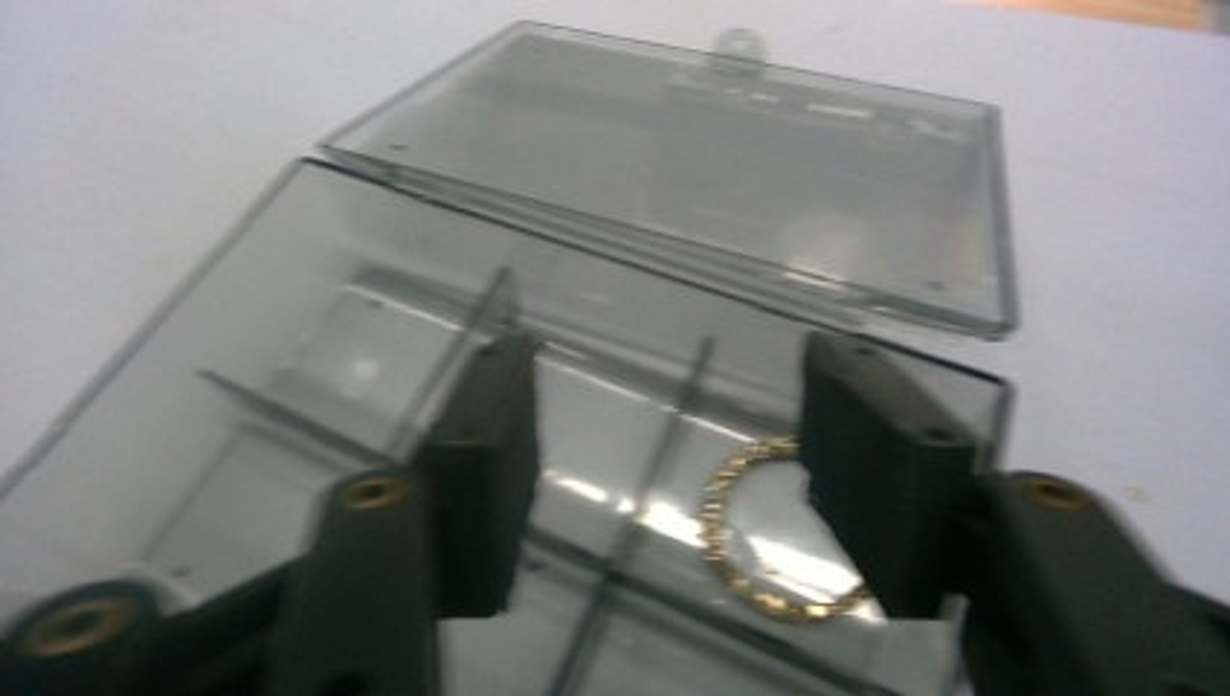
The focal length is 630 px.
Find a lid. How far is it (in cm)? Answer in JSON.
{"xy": [796, 187], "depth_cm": 20.8}
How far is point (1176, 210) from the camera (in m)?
0.195
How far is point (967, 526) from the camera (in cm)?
6.9
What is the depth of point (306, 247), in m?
0.212
